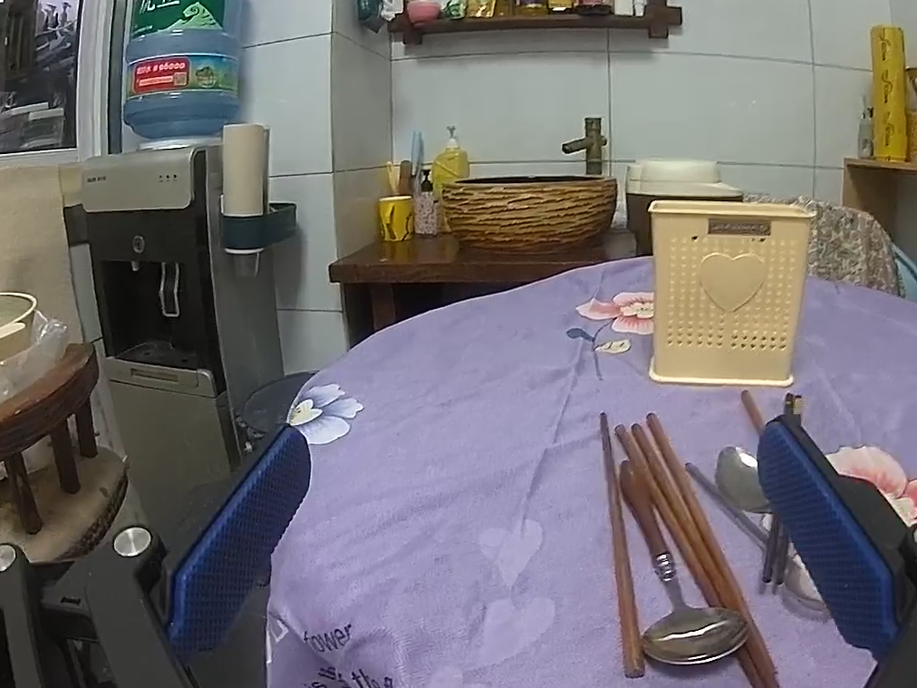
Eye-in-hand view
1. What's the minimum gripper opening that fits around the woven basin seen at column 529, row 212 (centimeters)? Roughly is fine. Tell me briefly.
About 14cm, judging by the image.
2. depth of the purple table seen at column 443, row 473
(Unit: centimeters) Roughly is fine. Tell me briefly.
About 34cm.
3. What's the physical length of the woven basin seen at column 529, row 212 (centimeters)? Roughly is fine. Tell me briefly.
34cm or so.
